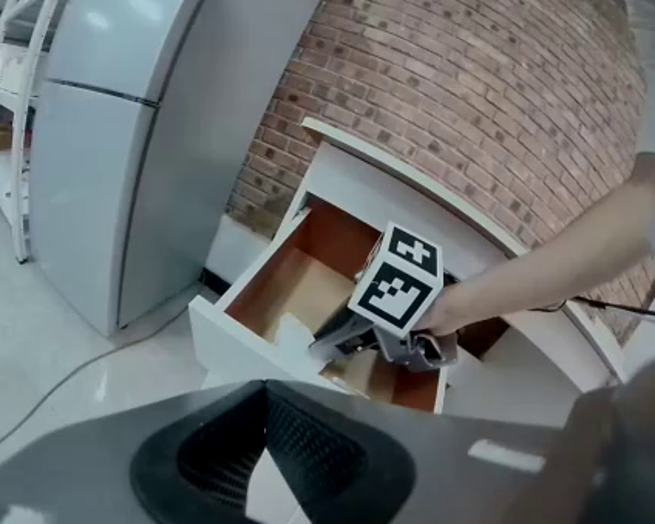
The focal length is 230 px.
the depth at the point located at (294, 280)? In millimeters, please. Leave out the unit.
419

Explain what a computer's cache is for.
A cache keeps often-used data close at hand so the computer can get it faster.

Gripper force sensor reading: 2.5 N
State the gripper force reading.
2.5 N

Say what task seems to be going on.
Using a hand-held gripper at an open drawer

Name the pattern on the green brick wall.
The brick wall is reddish-brown, not green.

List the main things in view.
Fridge, brick wall, open drawer, arm, marker cube, cable, shelf

